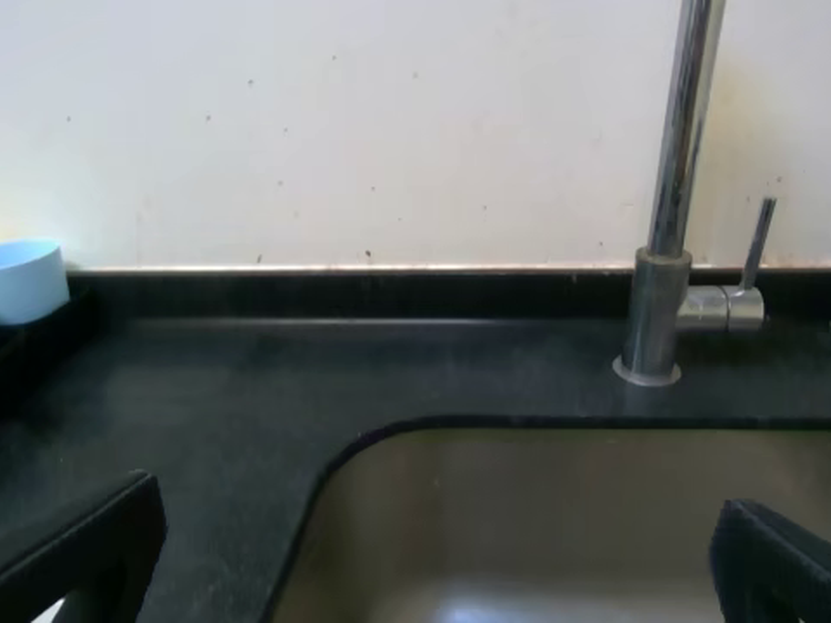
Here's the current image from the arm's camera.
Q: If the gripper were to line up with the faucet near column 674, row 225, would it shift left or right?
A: Right
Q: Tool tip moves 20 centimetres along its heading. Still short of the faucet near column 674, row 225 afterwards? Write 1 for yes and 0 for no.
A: 1
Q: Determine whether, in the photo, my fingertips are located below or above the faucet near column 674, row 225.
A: Below
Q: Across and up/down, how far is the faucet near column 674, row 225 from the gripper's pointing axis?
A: Right: 15.8 centimetres / down: 5.3 centimetres
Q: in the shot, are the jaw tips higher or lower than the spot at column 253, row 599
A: Higher
